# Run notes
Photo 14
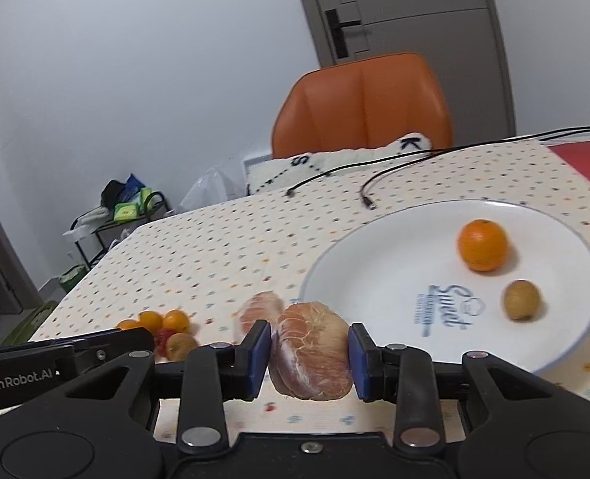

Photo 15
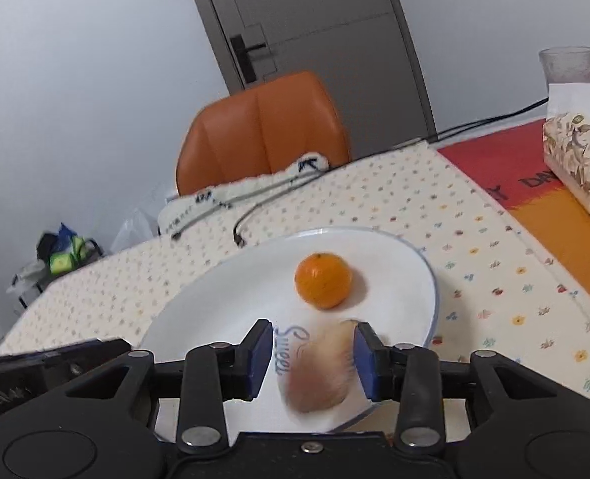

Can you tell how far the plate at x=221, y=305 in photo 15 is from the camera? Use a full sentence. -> The range from the camera to the plate at x=221, y=305 in photo 15 is 0.30 m.
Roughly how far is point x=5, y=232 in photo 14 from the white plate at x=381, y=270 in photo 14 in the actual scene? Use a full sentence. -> The distance from point x=5, y=232 in photo 14 to the white plate at x=381, y=270 in photo 14 is 2.86 m.
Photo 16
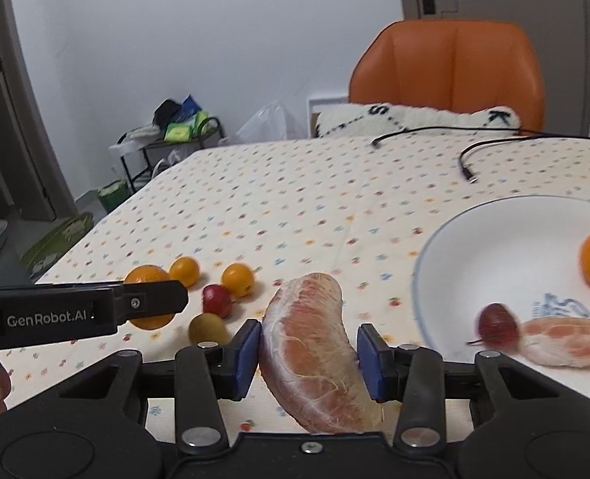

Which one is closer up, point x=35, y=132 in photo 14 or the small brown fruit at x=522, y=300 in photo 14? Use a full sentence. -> Of point x=35, y=132 in photo 14 and the small brown fruit at x=522, y=300 in photo 14, the camera is closer to the small brown fruit at x=522, y=300 in photo 14.
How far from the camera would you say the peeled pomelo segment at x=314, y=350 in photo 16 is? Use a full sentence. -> The peeled pomelo segment at x=314, y=350 in photo 16 sits 0.11 m from the camera.
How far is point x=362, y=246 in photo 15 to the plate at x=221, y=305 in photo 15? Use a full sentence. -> A straight line from point x=362, y=246 in photo 15 to the plate at x=221, y=305 in photo 15 would be 0.12 m long.
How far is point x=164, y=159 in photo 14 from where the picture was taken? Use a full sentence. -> In camera coordinates, point x=164, y=159 in photo 14 has a depth of 1.92 m.
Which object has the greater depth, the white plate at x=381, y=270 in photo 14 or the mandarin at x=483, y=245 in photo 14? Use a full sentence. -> Comparing the white plate at x=381, y=270 in photo 14 with the mandarin at x=483, y=245 in photo 14, the object at greater depth is the white plate.
